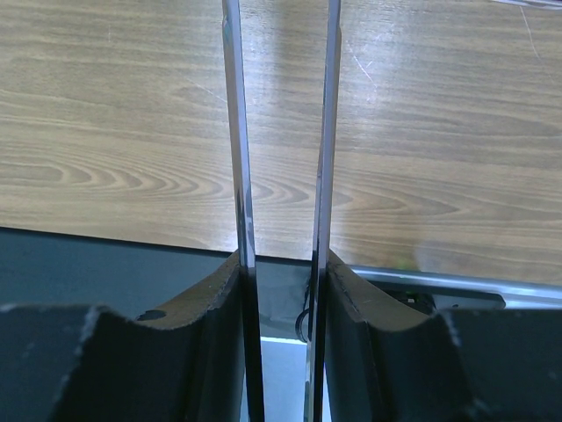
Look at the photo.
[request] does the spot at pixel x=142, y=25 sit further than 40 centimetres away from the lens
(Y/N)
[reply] N.
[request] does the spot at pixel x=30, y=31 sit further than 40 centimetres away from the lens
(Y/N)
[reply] N.
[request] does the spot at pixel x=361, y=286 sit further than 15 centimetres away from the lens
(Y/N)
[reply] N.
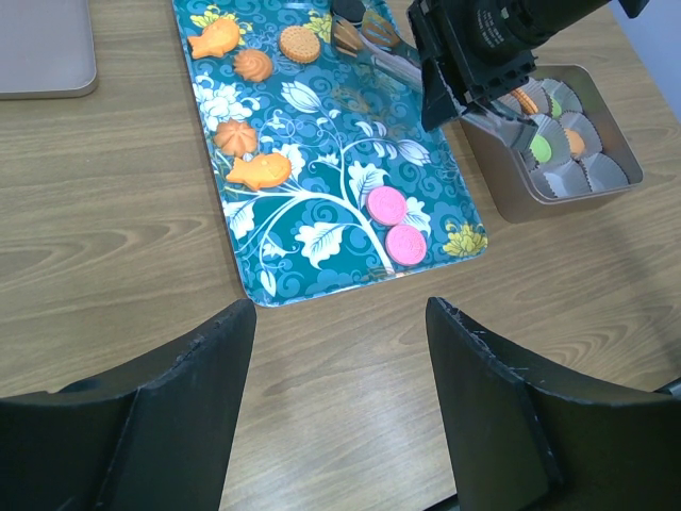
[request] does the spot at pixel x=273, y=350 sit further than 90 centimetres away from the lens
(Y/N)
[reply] N.
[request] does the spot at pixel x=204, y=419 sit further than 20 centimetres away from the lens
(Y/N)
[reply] N.
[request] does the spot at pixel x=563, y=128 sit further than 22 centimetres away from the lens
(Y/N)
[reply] Y.
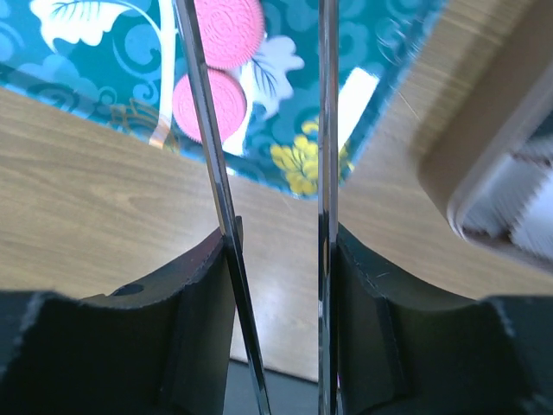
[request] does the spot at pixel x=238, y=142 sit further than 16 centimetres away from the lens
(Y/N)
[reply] Y.
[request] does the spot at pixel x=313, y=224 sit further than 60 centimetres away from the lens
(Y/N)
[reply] N.
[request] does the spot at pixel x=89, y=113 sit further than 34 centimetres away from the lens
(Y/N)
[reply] N.
